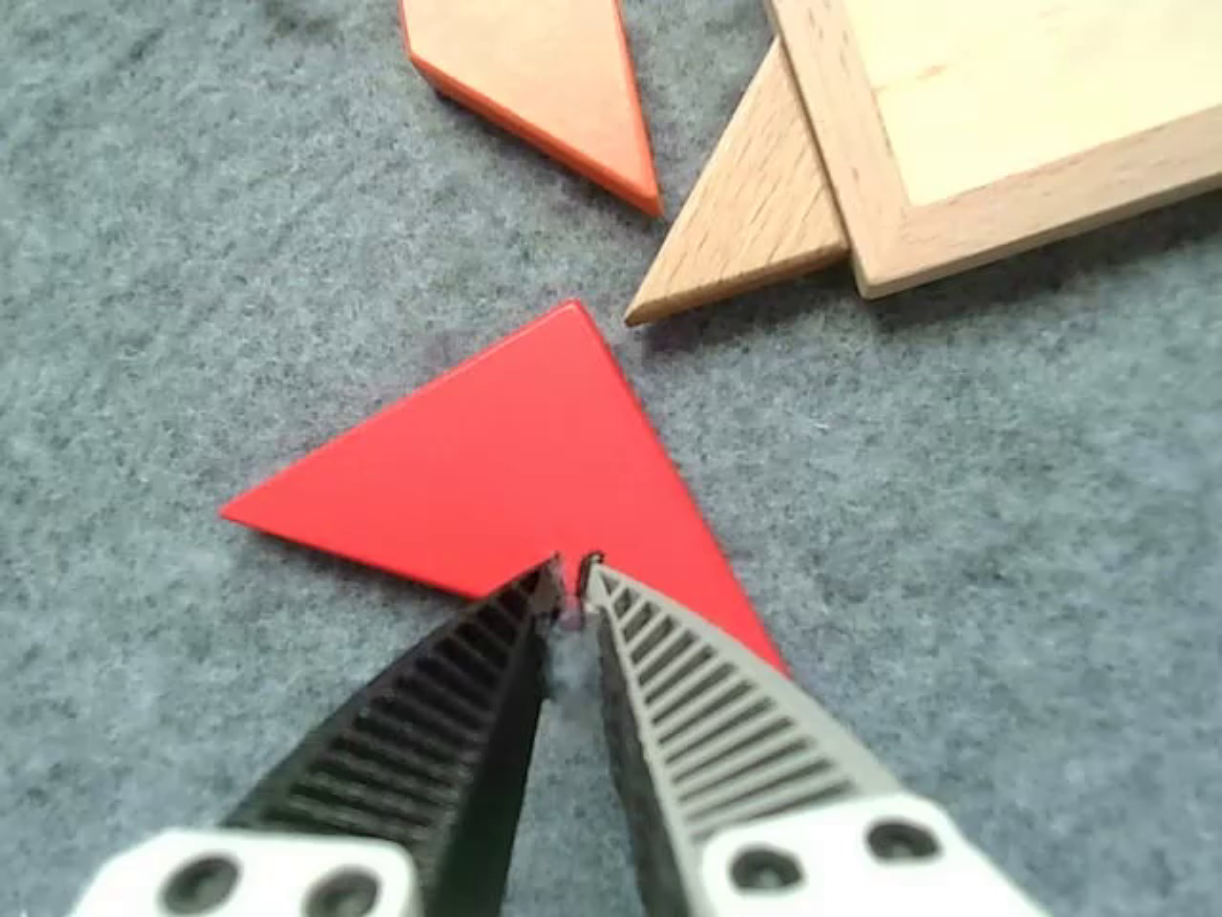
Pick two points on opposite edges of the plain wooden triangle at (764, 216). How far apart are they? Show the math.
Physical size ≈ 2.4 cm
Endpoints: (698, 180), (842, 259)
Size in the image = √((842 − 698)² + (259 − 180)²) = 164 px
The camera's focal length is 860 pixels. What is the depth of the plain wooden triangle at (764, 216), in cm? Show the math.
Depth = focal length × physical size ÷ size in the image = 860 × 2.4 ÷ 164 = 12.6 cm
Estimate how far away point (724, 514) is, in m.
0.133
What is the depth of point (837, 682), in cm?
12.8
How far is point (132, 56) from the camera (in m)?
0.158
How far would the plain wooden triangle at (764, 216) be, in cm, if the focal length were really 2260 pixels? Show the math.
Depth = focal length × physical size ÷ size in the image = 2260 × 2.4 ÷ 164 = 33.1 cm
